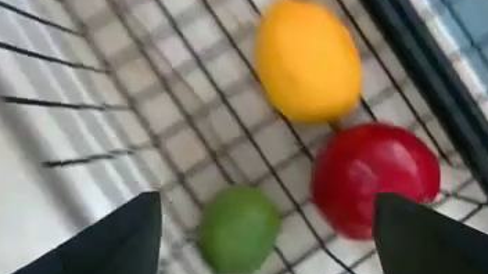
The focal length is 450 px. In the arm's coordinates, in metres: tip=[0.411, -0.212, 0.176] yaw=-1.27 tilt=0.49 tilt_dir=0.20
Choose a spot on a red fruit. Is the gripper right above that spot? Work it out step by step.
Red fruit: pixel (375, 176)
Where the gripper would land: (241, 204)
Error right in the image: about 0.067 m
Error up in the image: about 0.015 m
Image right, in the arm's axes = (cos(yaw), sin(yaw)) = (cos(-1.27), sin(-1.27)) = (0.296, -0.955)
Image up, in the arm's axes = (-sin(yaw), cos(yaw)) = (0.955, 0.296)
Move = error right * image right + error up * image up = 0.067 * (0.296, -0.955) + 0.015 * (0.955, 0.296) = (0.034, -0.060) m
Target = tip + move = (0.411, -0.212) + (0.034, -0.060) = (0.445, -0.272) m
Length of the move = sqrt(0.034^2 + (-0.060)^2) = 0.069 m
Lined up (within 0.02 m)? 0.069 >= 0.02, so no
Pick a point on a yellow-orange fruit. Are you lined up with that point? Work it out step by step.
Yellow-orange fruit: pixel (308, 58)
Where the gripper would land: (241, 204)
Error right in the image: about 0.035 m
Error up in the image: about 0.077 m
Image right, in the arm's axes = (cos(yaw), sin(yaw)) = (cos(-1.27), sin(-1.27)) = (0.296, -0.955)
Image up, in the arm's axes = (-sin(yaw), cos(yaw)) = (0.955, 0.296)
Move = error right * image right + error up * image up = 0.035 * (0.296, -0.955) + 0.077 * (0.955, 0.296) = (0.084, -0.011) m
Target = tip + move = (0.411, -0.212) + (0.084, -0.011) = (0.495, -0.223) m
Length of the move = sqrt(0.084^2 + (-0.011)^2) = 0.085 m
Lined up (within 0.02 m)? 0.085 >= 0.02, so no
